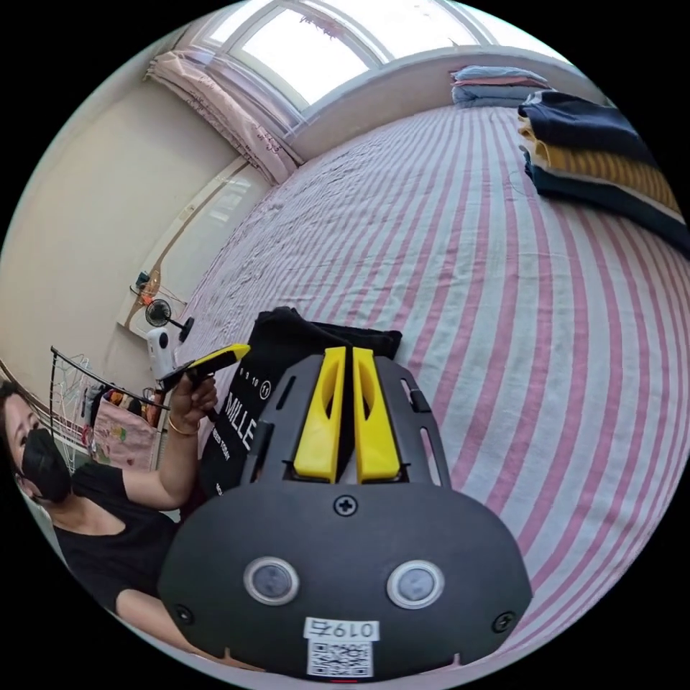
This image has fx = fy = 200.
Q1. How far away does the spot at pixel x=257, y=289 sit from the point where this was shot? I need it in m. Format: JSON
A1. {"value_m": 0.626}

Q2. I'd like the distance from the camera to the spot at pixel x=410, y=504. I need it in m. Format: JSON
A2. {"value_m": 0.044}

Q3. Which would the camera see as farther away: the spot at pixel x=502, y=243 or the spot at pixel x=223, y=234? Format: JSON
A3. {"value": "spot at pixel x=223, y=234"}

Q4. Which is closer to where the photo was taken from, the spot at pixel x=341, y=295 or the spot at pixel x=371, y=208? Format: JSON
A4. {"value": "spot at pixel x=341, y=295"}

